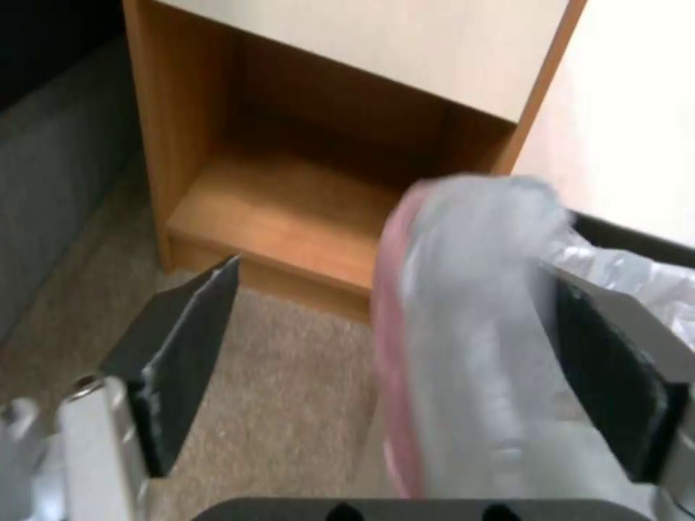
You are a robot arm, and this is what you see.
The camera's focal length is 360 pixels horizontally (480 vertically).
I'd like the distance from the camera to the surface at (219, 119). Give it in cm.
55.0cm.
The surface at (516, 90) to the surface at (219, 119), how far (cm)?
42.8cm.
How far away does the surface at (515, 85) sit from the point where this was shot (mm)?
304mm.
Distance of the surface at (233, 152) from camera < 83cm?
Yes.
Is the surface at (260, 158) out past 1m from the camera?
No.
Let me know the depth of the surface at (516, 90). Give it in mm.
306mm.
